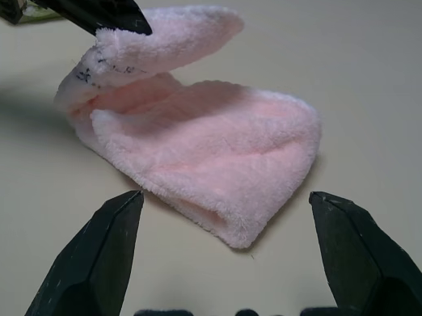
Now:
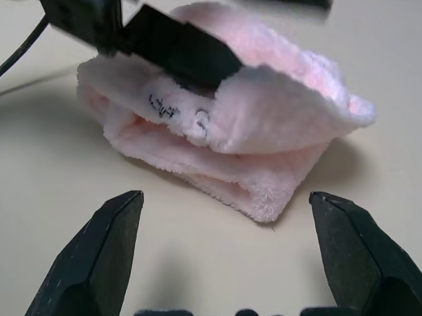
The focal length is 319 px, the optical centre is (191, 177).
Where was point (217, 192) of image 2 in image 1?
[198, 218]
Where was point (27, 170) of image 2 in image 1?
[25, 187]
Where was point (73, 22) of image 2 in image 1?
moved
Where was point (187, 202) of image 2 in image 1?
[170, 226]
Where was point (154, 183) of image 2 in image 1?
hidden
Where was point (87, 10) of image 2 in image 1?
moved
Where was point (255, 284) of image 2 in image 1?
[226, 304]
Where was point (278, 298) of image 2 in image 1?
out of view
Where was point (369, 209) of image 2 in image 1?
hidden
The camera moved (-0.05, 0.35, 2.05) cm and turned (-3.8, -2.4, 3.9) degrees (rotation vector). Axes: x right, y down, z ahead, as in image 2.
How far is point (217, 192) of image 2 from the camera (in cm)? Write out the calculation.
Same point in image 1: (198, 218)
Lens distortion: small
With the camera's turn undone = (198, 218) rotated by (3.8, 2.4, -3.9) degrees = (213, 196)
Parallax in x = 213 − 217 = -4 px, too small to triangulate
Estimated depth ≈ 18.0 cm
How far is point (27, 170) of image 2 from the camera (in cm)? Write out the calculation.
Same point in image 1: (25, 187)
Lens distortion: small
With the camera's turn undone = (25, 187) rotated by (3.8, 2.4, -3.9) degrees = (42, 176)
Parallax in x = 42 − 27 = 15 px
Pixels from centre = 42 − 191 = -149 px
Depth = (focal length × move right − pixels from centre × move ahead) / parallax = (319 × (-0.05) − (-149) × 2.05) / 15 = (-15.95 − (-305.45)) / 15 = 289.5 / 15 = 19.3 cm
